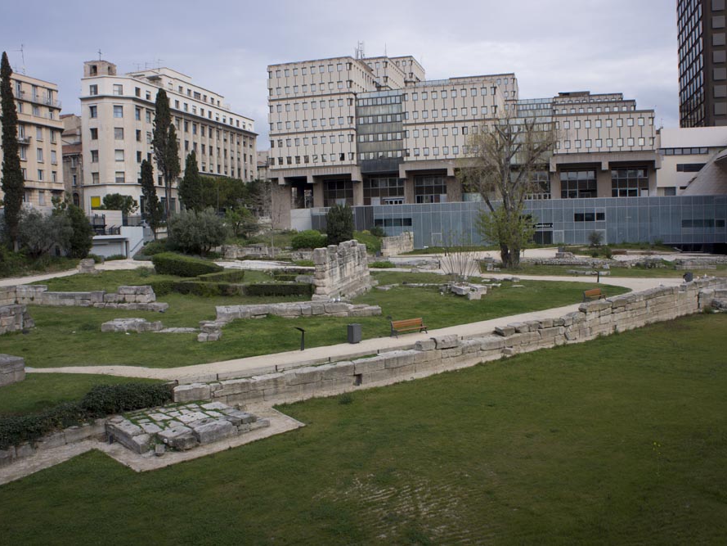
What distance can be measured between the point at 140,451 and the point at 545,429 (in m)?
7.06

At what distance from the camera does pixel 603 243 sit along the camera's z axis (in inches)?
2400

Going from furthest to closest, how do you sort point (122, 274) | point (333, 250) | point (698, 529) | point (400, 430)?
point (122, 274) → point (333, 250) → point (400, 430) → point (698, 529)

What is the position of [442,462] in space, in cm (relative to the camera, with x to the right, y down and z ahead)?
(125, 299, 924)

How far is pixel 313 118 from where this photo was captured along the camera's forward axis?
2934 inches

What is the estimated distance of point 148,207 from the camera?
5318cm

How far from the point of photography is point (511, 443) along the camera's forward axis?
995 centimetres

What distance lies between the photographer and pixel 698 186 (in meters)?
61.9

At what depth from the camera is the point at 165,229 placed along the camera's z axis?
61685 millimetres

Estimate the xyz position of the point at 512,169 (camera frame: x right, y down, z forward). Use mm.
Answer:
(16115, -11156, 62830)

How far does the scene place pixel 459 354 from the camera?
15.9 m

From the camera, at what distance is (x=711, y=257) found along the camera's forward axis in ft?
139

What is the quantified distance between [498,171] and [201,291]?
23.6m

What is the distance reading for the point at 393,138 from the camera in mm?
73484

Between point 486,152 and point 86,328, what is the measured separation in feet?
104

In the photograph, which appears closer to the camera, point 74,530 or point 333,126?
point 74,530

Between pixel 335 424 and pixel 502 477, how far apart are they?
3.69m

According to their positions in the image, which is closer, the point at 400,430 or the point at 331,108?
the point at 400,430

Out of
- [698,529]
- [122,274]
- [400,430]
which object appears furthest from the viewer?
[122,274]

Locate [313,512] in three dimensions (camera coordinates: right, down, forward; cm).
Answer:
(-66, 317, 774)

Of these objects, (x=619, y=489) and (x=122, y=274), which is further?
(x=122, y=274)

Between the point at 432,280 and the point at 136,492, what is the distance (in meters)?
26.1

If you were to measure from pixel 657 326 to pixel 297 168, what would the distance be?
59.5 metres
